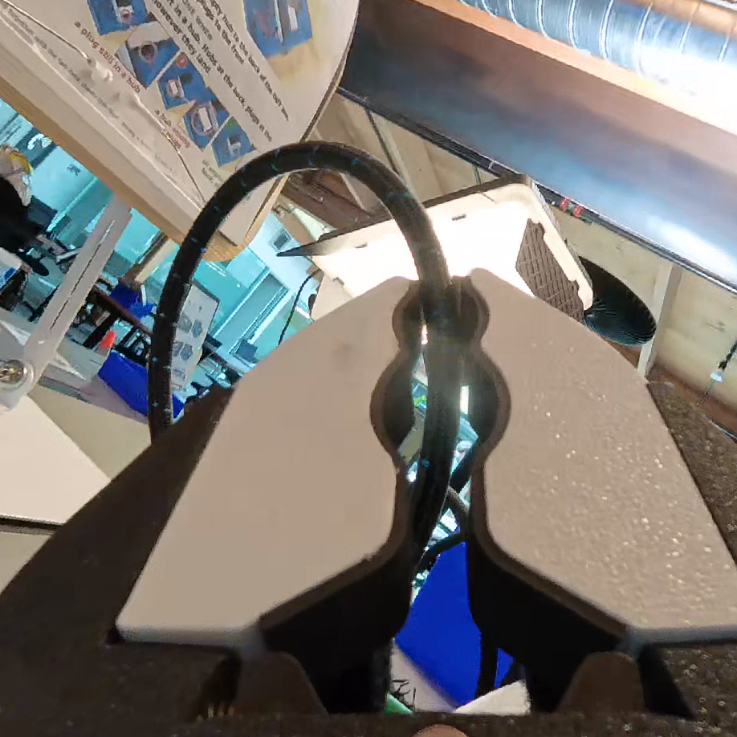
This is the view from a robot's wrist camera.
**Question:** What distance separates point (663, 116) from the camera (inches)? Round it.
**Answer:** 90 inches

**Question:** Of point (396, 627) and point (97, 486), which is a longer way from the camera?
**Answer:** Point (97, 486)

**Question:** Point (663, 116) from point (396, 627), distance (inches)? Round it.
**Answer:** 106 inches

